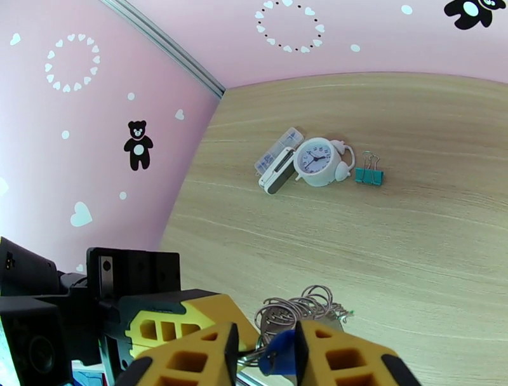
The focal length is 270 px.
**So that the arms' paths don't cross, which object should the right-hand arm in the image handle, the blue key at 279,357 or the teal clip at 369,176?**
the teal clip

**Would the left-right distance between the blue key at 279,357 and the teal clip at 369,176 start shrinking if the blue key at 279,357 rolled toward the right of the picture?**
yes

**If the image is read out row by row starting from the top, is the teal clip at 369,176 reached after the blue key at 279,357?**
no

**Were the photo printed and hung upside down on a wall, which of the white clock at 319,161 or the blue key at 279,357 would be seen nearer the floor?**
the white clock

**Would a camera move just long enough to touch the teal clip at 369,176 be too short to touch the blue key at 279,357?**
no

